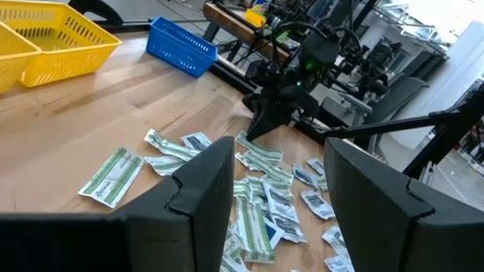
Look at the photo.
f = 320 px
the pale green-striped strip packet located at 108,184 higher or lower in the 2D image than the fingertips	Lower.
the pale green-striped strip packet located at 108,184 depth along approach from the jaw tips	16 cm.
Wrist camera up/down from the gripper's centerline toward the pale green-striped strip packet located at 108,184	Down.
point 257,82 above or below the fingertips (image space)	Above.
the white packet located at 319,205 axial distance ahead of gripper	31 cm.
